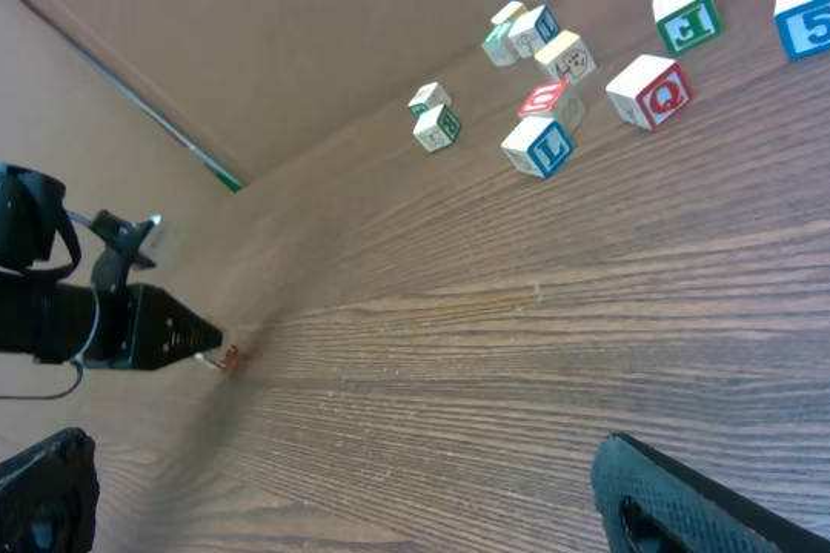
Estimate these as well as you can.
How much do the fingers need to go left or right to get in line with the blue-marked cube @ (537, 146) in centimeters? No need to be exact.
Something like 12 cm right.
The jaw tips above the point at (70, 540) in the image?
Yep.
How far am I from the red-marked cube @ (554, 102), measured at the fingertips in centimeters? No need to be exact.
It's 33 cm.
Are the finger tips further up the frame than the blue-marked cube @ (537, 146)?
Nope.
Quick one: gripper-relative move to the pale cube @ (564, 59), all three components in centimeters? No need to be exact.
Head 16 cm right, 6 cm up and 35 cm forward.
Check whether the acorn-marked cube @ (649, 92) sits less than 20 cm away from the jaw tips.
nope
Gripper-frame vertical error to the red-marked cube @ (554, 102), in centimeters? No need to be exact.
In the gripper's own frame, the vertical correction needed to align with the red-marked cube @ (554, 102) is 4 cm up.
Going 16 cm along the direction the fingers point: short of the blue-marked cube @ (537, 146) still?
yep
